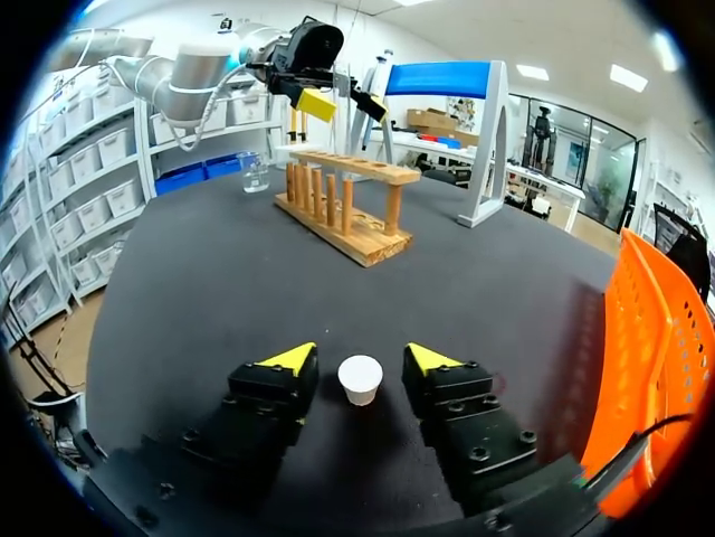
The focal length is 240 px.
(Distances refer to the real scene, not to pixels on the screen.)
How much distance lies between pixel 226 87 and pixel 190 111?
1826 mm

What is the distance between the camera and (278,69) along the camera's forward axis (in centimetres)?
20.4

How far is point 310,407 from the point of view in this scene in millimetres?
109

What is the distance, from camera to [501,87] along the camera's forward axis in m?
0.228

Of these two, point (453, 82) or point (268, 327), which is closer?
point (268, 327)

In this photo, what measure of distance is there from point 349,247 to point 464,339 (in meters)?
0.140

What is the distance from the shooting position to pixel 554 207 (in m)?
3.053

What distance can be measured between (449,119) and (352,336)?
13.650ft

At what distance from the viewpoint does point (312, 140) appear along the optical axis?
2.369 m

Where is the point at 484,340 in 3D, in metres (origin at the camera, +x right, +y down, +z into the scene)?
(0.089, 0.058, 0.149)

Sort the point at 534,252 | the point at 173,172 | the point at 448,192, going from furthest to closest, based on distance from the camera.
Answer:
the point at 173,172 > the point at 448,192 > the point at 534,252

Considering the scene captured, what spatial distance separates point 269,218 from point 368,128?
259mm

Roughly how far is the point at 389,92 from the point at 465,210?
0.932 ft

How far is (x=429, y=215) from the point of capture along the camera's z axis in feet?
1.135

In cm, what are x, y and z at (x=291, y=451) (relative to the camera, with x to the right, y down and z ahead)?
(-3.6, 9.6, 8.6)

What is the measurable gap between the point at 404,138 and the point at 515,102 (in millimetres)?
4514

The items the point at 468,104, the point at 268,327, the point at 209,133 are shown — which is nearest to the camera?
the point at 268,327

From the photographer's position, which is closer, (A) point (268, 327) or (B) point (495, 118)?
(A) point (268, 327)

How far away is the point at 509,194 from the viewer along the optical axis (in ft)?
8.988

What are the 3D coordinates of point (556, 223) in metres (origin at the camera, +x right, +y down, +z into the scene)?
(2.858, -0.564, 2.553)

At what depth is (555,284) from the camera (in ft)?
0.659

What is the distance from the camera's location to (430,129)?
2927 millimetres
